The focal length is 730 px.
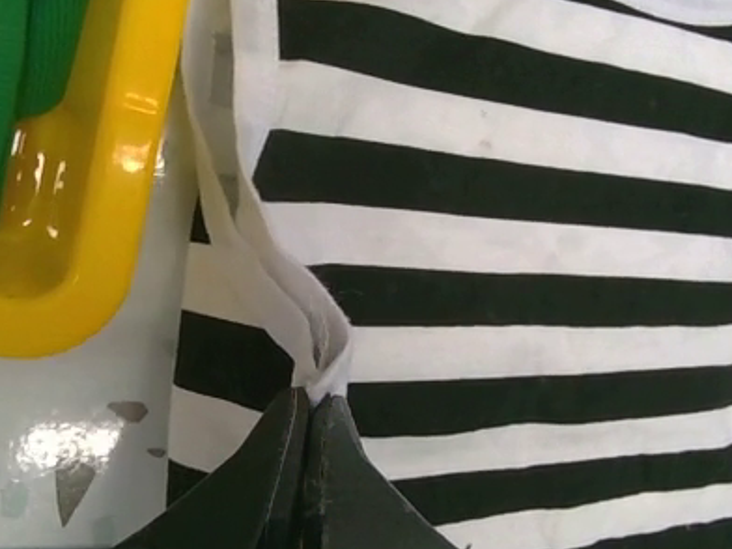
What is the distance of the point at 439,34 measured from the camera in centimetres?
23.3

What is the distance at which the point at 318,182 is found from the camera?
22.3 centimetres

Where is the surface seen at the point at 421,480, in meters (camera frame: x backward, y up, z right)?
(-0.256, -0.073, 0.019)

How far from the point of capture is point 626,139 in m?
0.28

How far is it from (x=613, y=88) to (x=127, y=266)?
20.0 cm

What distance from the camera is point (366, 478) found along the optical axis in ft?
0.32

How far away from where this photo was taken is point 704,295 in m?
0.31

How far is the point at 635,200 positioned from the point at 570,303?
4.9 centimetres

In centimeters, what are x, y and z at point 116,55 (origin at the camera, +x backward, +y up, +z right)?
(-13.4, 4.1, -4.6)

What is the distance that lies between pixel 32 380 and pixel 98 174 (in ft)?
0.28

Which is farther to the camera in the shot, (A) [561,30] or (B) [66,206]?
(A) [561,30]

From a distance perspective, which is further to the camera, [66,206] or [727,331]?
[727,331]

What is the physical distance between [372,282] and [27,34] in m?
0.12

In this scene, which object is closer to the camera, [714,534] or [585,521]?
[585,521]

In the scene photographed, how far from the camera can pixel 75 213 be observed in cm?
13.8

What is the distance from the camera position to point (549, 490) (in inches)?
11.33

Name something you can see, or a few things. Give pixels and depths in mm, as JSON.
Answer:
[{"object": "yellow tray", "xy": [126, 111], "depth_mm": 135}]

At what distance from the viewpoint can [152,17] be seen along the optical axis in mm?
135
